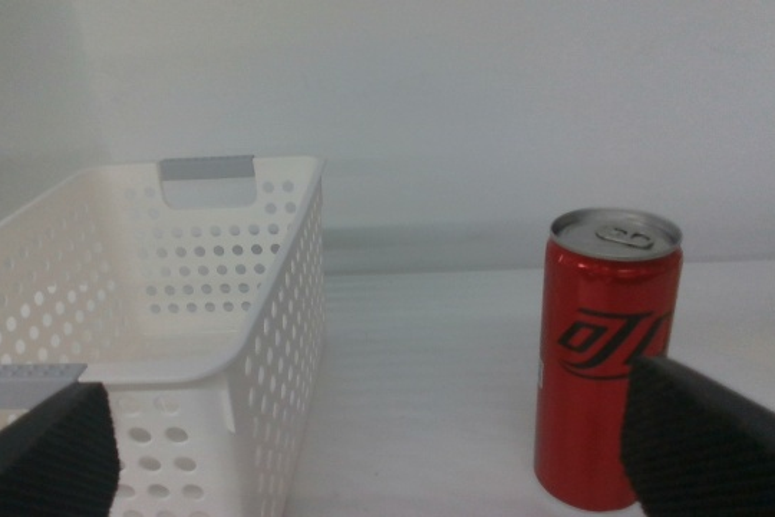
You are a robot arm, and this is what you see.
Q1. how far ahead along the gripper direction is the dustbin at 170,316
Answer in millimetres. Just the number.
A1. 362

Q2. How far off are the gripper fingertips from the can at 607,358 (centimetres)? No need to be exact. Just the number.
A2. 20

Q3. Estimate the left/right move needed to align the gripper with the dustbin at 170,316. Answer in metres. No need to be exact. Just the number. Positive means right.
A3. -0.14

